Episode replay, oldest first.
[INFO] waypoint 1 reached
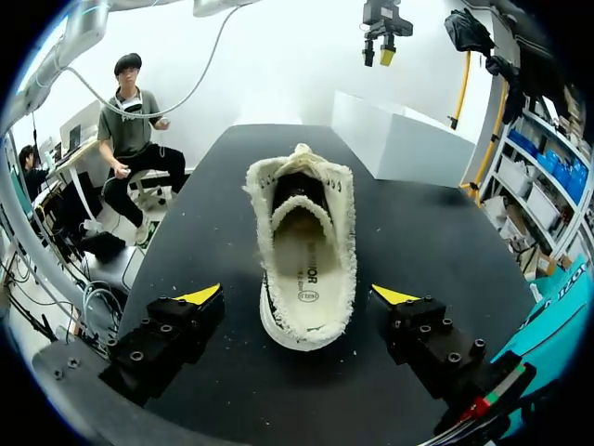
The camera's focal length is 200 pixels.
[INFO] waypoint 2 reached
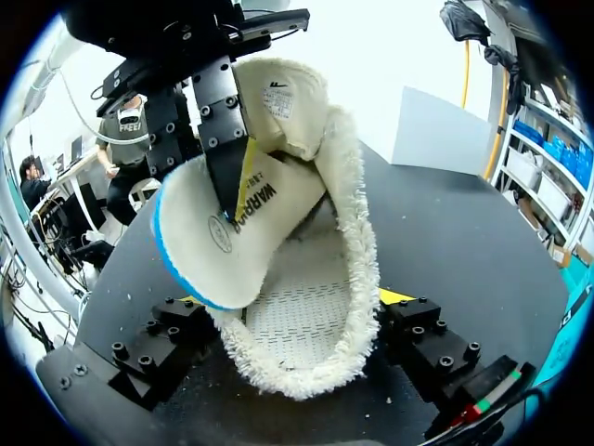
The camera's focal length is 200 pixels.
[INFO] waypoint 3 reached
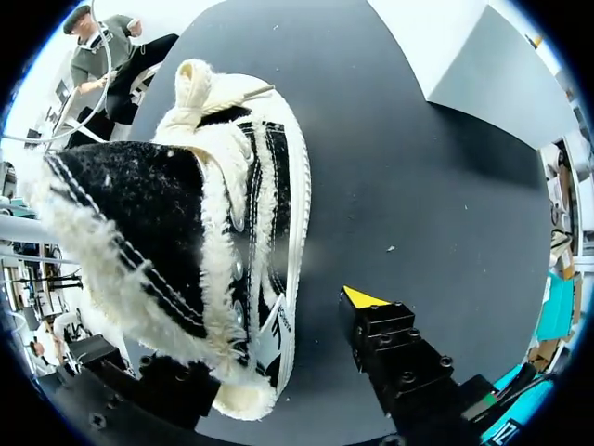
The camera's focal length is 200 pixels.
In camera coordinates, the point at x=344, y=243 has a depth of 13.7 centimeters.
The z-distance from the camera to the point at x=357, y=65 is 15.0 centimeters.
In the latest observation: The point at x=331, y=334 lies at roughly 13.2 centimeters from the camera.
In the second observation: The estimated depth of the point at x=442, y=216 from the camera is 18.9 centimeters.
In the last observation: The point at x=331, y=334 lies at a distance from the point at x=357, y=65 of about 25.3 centimeters.
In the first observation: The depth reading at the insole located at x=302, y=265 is 17.8 centimeters.
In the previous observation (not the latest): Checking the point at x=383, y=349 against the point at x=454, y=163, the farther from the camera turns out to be the point at x=454, y=163.
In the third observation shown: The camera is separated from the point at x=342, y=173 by 14.2 centimeters.
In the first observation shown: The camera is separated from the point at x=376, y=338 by 14.6 centimeters.
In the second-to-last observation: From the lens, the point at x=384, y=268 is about 13.7 centimeters away.
